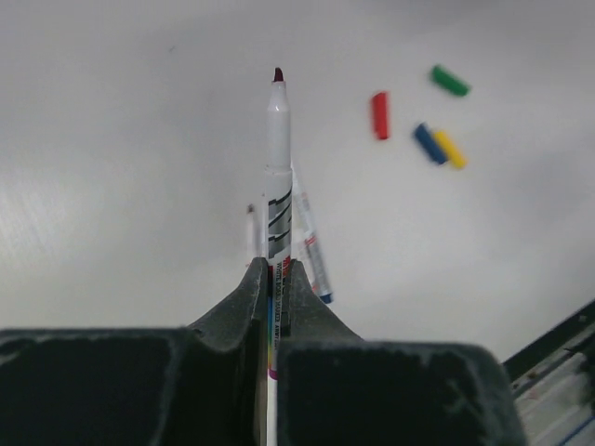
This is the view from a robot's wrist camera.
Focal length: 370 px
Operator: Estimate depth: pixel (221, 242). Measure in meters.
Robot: About 0.276m
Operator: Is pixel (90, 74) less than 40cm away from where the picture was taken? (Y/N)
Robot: Y
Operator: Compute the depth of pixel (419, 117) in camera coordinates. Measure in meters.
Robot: About 0.339m
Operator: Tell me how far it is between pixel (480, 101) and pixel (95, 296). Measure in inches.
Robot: About 15.1in
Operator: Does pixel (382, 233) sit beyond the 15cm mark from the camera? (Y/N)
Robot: Y
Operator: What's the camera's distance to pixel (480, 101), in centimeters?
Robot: About 36.1cm
